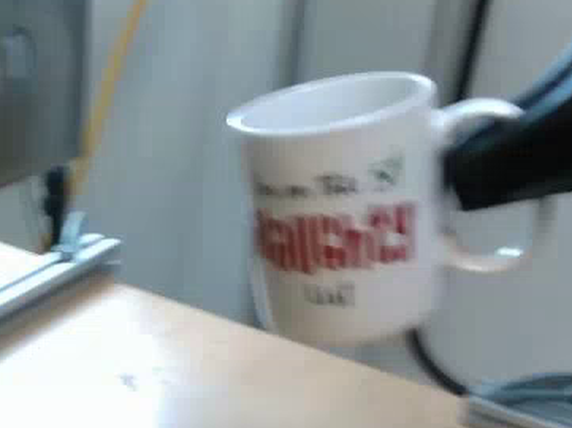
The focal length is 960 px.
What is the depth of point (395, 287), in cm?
39.9
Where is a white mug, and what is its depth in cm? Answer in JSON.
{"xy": [344, 152], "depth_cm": 36.9}
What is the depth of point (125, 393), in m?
0.670
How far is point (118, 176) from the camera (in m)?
1.630
